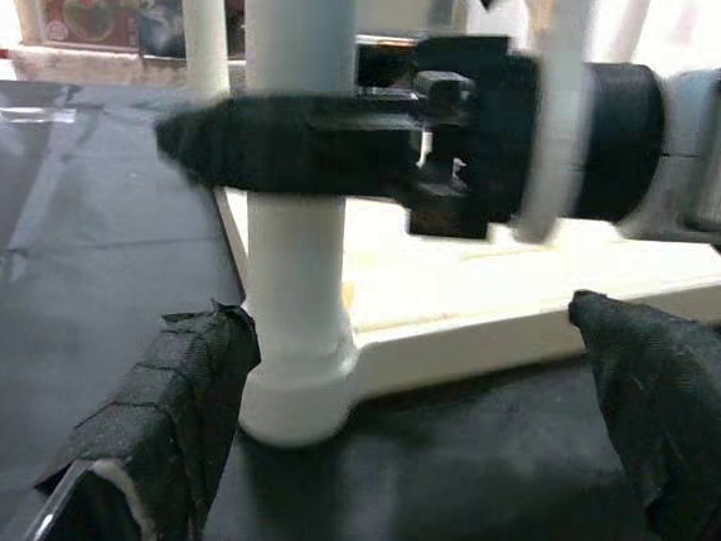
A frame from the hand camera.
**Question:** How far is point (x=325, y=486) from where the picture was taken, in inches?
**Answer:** 7.5

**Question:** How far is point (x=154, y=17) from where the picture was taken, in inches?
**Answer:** 41.3

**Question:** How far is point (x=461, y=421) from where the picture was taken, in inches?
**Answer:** 8.8

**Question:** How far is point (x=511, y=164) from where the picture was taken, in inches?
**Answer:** 5.4

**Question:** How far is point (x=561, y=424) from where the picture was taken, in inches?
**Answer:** 9.0

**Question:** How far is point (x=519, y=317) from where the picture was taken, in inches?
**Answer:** 9.3

